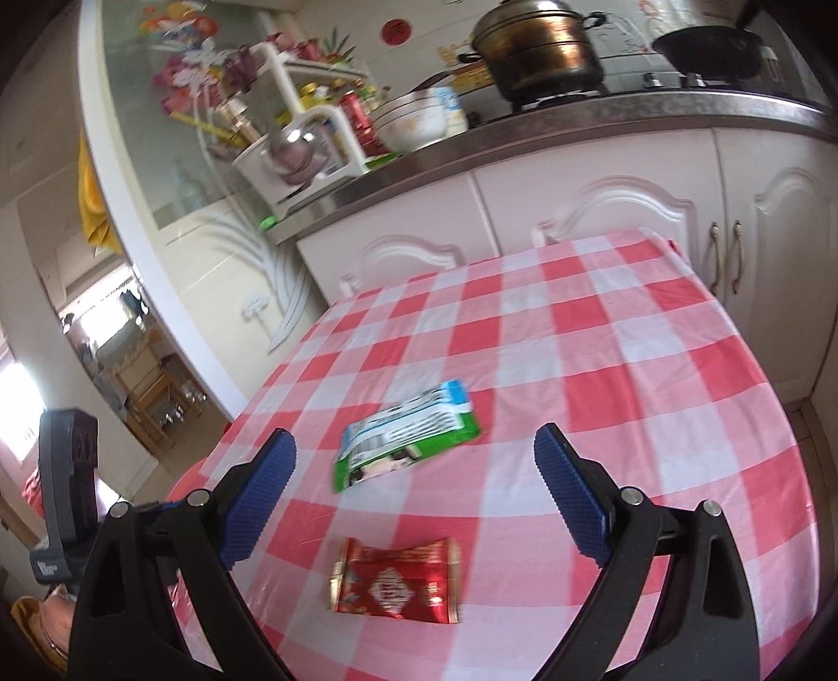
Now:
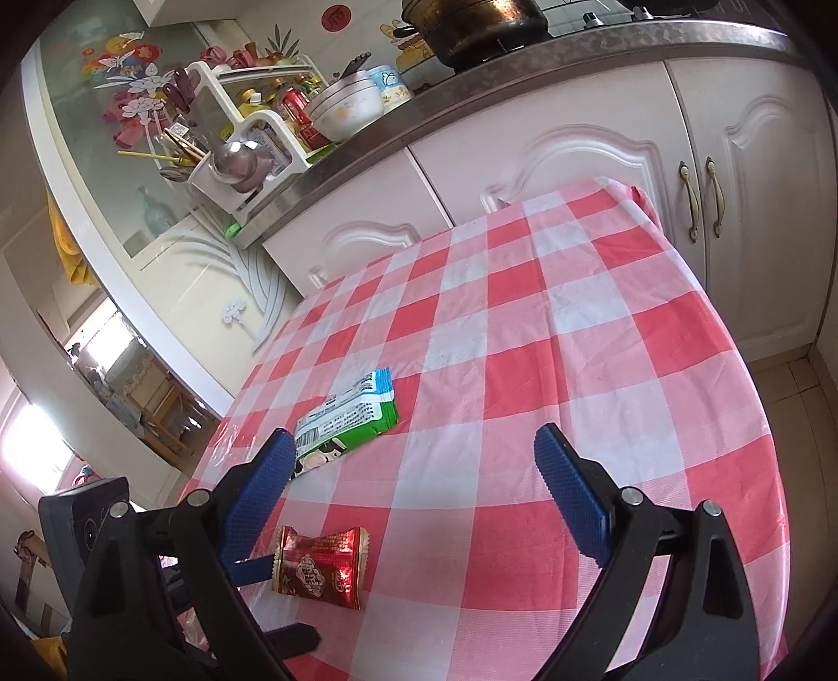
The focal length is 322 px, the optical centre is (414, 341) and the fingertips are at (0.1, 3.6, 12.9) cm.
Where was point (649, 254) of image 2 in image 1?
[695, 302]
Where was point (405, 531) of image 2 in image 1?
[501, 539]
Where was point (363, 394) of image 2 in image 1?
[438, 404]
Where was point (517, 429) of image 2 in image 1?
[603, 442]
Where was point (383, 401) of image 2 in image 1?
[461, 411]
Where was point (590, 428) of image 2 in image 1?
[665, 440]
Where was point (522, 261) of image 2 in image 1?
[582, 296]
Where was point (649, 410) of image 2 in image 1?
[708, 426]
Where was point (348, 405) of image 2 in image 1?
[421, 413]
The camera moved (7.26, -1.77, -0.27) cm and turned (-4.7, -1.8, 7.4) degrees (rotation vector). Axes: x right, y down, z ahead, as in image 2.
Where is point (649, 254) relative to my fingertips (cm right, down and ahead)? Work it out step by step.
Match in image 1: (695, 302)
Lens distortion: too large to triangulate
Estimated depth ≈ 20.4 cm
Right of the camera ≈ 19.2 cm
Down from the camera ≈ -7.1 cm
Offset = (right, down, depth) − fingertips = (19.2, -7.1, 20.4) − (0.1, 3.6, 12.9) = (19.1, -10.7, 7.5) cm
If I closed now, would that point be between the fingertips? no
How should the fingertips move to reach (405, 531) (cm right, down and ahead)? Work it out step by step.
Match in image 1: (501, 539)
Lens distortion: too large to triangulate
Estimated depth ≈ 16.3 cm
Right of the camera ≈ -0.5 cm
Down from the camera ≈ 11.0 cm
Offset = (right, down, depth) − fingertips = (-0.5, 11.0, 16.3) − (0.1, 3.6, 12.9) = (-0.6, 7.4, 3.4) cm
If I closed now, would that point be between the fingertips? no
